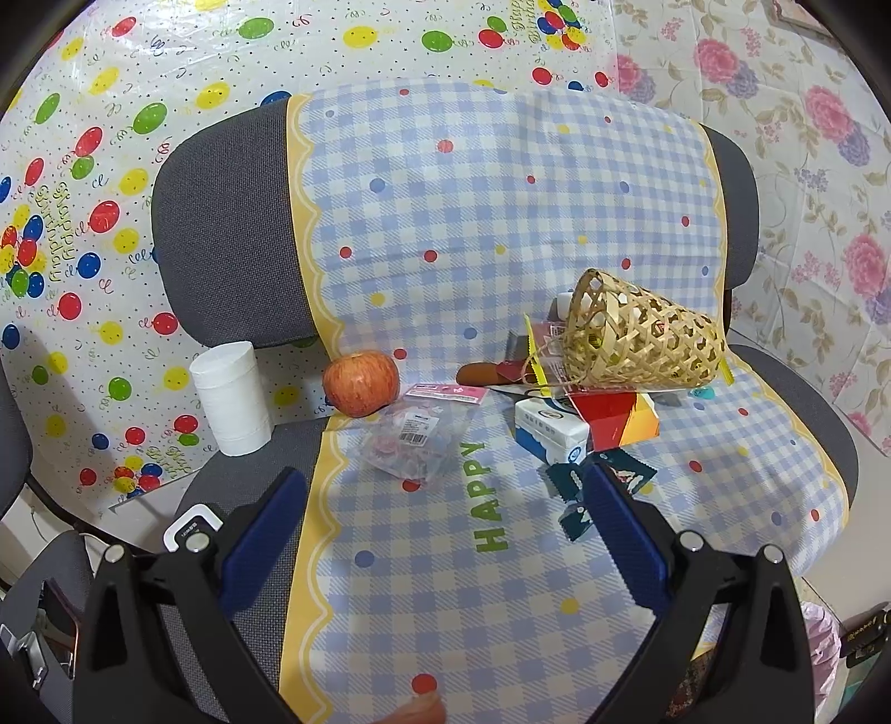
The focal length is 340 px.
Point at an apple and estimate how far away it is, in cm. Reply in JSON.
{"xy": [360, 383], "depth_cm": 34.0}
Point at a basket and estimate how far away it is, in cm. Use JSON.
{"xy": [626, 335], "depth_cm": 21.9}
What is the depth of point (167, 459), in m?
0.48
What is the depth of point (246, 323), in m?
0.33
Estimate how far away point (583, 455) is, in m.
0.25
